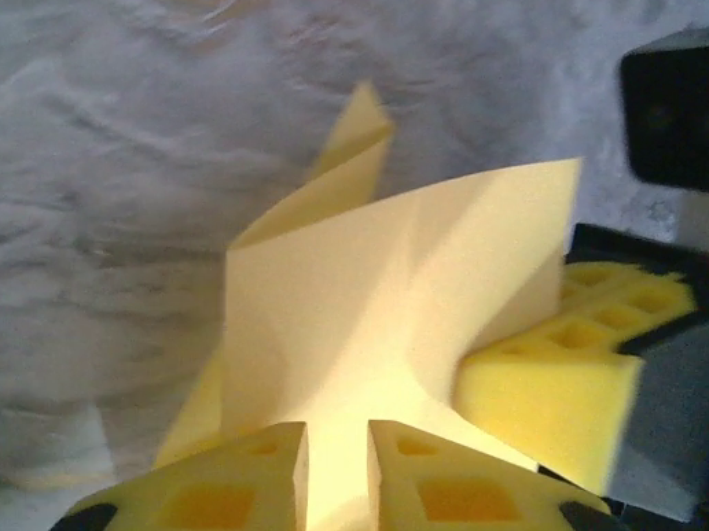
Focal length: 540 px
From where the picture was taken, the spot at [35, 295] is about 2.9 inches away.
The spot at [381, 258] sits 4.1 inches from the camera.
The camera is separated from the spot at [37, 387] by 3.1 inches.
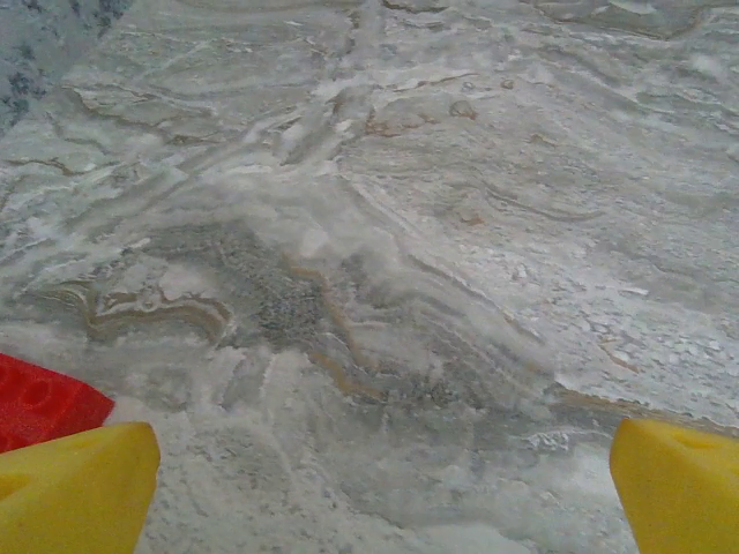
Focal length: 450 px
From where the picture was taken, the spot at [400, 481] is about 5.3 inches away.
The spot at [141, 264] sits 7.3 inches from the camera.
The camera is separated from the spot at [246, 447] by 5.6 inches.
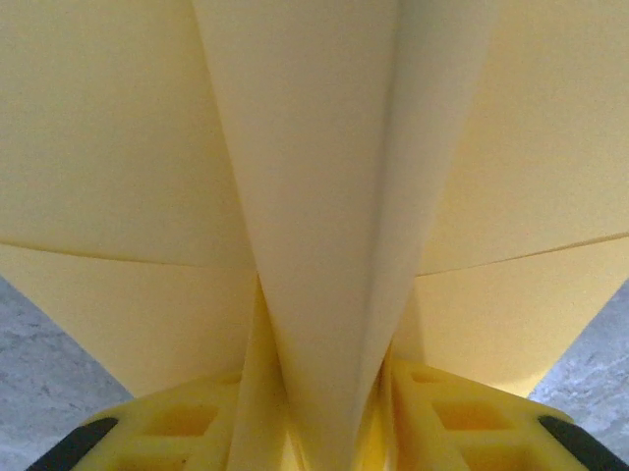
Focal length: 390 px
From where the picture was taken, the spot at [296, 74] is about 2.4 inches away.
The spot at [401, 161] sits 2.7 inches from the camera.
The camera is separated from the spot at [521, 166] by 3.1 inches.
